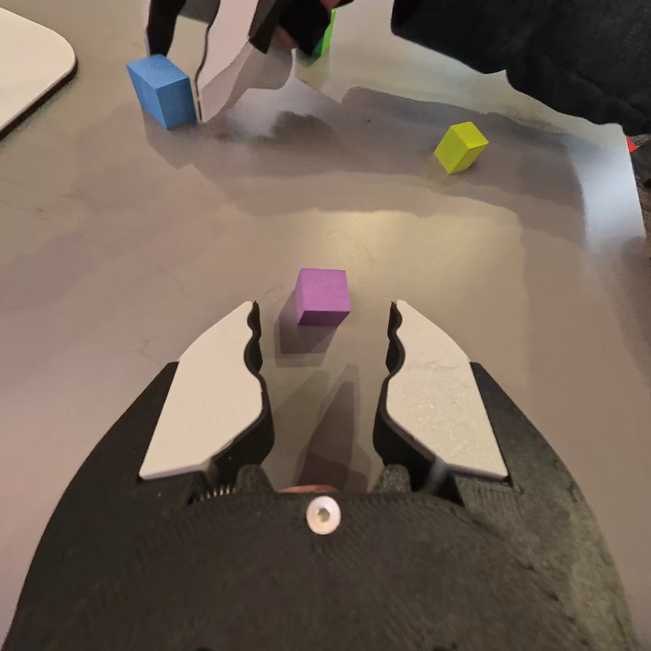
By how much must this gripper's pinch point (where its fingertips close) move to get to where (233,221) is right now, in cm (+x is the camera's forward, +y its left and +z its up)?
(3.2, 5.9, 5.6)

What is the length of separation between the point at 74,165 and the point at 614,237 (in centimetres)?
44.6

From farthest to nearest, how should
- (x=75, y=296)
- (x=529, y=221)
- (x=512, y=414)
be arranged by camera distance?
1. (x=529, y=221)
2. (x=75, y=296)
3. (x=512, y=414)

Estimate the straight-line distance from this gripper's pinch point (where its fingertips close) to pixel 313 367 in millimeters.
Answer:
38

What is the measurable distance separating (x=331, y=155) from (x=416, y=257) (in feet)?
0.34

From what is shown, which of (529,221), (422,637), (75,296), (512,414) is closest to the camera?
(422,637)

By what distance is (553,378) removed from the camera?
19.5 cm

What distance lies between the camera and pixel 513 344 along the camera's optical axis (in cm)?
19.6

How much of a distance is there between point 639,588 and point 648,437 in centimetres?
9.6

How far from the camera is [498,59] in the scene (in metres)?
0.23

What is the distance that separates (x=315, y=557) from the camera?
4.4 centimetres

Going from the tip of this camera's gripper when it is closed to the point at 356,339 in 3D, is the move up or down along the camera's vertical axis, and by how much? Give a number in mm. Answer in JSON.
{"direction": "down", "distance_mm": 19}

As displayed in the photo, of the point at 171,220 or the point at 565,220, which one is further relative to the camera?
the point at 565,220

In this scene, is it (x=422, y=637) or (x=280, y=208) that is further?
(x=280, y=208)

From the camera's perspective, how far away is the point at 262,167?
7.67 inches

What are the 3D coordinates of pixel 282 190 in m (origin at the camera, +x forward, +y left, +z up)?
(0.192, 0.030, 0.095)

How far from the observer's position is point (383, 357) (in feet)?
0.55

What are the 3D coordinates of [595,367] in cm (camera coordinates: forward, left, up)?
(20.7, -20.5, -3.2)

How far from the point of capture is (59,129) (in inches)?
6.56

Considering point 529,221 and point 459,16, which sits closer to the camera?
point 459,16

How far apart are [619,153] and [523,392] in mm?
364

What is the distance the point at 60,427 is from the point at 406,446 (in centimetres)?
14.8

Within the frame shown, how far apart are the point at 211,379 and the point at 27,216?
0.522ft

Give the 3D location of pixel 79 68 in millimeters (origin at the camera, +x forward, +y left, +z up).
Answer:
(184, 166, 173)

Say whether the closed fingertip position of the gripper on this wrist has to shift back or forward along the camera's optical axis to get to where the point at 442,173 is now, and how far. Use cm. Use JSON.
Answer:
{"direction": "forward", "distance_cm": 9.6}

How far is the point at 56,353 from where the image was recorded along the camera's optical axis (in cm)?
12.9

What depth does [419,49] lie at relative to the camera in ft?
0.98
